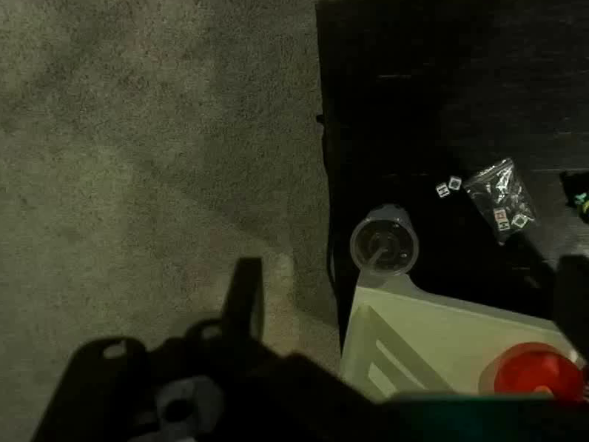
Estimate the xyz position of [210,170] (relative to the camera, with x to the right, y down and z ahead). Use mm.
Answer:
(-214, -128, 1387)

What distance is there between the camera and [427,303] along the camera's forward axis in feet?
2.65

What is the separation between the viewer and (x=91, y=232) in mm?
1528

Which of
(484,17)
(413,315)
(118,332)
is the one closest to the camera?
(484,17)

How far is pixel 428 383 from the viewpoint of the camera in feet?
2.76

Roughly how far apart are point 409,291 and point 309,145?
22.56 inches

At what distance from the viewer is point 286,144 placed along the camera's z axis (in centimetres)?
131.9

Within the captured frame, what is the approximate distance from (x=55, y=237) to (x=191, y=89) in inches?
23.88

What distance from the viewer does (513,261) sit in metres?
0.84

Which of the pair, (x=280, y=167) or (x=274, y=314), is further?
(x=274, y=314)

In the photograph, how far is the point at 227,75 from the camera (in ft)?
4.27

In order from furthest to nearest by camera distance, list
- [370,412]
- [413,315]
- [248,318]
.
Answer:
[413,315] > [248,318] > [370,412]

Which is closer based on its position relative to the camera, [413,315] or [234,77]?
[413,315]

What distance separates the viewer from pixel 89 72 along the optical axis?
1380 millimetres

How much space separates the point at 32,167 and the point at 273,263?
2.352 feet

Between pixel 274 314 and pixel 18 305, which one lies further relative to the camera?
pixel 18 305

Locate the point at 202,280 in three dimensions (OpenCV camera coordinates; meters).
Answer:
(-0.251, 0.164, 1.492)

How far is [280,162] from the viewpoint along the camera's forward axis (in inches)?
52.59

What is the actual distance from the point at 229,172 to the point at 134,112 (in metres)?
0.29

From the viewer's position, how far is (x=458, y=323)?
80.4cm

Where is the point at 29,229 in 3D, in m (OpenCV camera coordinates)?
(-0.758, 0.023, 1.572)

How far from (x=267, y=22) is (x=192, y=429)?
1232 millimetres

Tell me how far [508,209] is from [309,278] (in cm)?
69.0
